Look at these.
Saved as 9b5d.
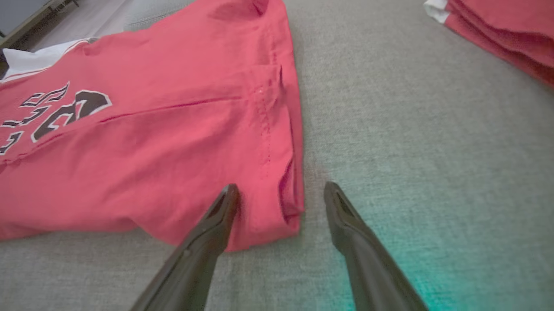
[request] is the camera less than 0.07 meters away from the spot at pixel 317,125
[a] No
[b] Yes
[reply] a
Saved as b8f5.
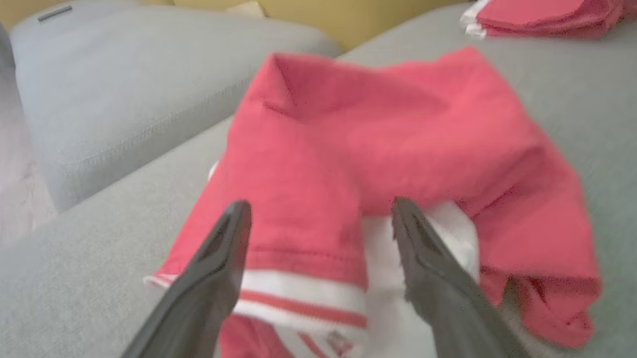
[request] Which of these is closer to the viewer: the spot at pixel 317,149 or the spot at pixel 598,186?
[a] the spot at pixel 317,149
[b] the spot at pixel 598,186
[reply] a
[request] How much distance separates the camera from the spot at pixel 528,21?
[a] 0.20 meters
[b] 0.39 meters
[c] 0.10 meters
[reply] b
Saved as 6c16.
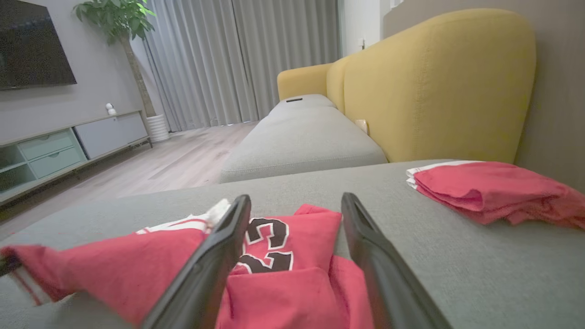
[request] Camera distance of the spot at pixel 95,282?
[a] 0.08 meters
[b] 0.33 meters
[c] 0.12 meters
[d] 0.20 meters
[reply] d
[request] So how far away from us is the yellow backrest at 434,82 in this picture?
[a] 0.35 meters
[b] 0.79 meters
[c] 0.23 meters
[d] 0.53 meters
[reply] d
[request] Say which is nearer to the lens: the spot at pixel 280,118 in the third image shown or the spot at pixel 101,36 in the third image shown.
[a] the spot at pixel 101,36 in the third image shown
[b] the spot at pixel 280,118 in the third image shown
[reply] b
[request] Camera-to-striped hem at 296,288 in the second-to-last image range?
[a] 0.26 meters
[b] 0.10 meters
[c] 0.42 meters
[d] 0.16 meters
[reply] b
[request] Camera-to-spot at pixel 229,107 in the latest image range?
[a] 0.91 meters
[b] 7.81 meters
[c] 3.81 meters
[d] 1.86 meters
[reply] c
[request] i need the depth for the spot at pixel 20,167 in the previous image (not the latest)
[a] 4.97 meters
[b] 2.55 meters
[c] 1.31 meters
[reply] c
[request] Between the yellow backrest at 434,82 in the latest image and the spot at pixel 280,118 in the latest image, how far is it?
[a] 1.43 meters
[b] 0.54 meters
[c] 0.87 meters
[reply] c
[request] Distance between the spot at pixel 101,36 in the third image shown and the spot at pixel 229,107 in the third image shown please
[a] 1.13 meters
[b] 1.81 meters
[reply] b
